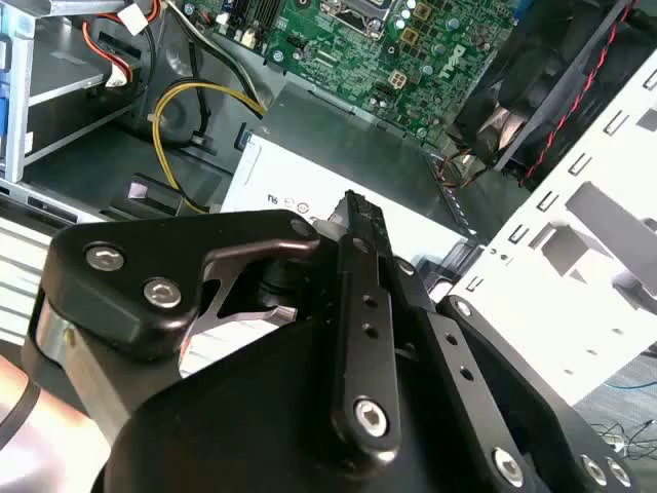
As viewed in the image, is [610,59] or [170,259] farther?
[610,59]

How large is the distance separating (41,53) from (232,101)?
0.14 metres

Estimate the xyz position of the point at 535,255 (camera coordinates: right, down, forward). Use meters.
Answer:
(0.213, 0.012, 0.414)

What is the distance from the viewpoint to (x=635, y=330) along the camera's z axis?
466 millimetres

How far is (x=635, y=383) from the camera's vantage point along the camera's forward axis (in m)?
1.71

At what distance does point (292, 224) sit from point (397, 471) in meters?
0.07

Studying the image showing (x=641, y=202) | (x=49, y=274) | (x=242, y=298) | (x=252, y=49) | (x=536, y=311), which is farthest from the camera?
(x=536, y=311)

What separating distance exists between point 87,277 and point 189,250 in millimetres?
22

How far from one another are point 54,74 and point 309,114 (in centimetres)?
15.8

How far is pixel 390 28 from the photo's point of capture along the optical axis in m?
0.30

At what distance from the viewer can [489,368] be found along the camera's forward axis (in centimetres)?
10.5

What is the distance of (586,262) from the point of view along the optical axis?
1.344ft

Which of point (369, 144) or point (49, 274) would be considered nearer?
point (49, 274)

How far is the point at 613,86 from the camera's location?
18.0cm

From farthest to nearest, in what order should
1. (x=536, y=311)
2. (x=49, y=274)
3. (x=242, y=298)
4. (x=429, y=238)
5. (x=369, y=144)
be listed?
(x=536, y=311), (x=369, y=144), (x=429, y=238), (x=242, y=298), (x=49, y=274)

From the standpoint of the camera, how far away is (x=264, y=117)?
0.23 m

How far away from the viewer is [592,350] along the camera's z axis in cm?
48.8

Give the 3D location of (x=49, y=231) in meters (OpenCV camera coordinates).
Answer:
(-0.157, -0.007, 0.228)

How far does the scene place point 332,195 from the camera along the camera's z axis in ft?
0.73

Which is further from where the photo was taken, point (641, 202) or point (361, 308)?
point (641, 202)

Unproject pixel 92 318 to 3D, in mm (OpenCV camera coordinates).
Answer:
(-42, 13, 71)

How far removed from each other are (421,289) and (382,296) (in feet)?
0.08

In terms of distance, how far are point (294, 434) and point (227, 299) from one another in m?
0.05
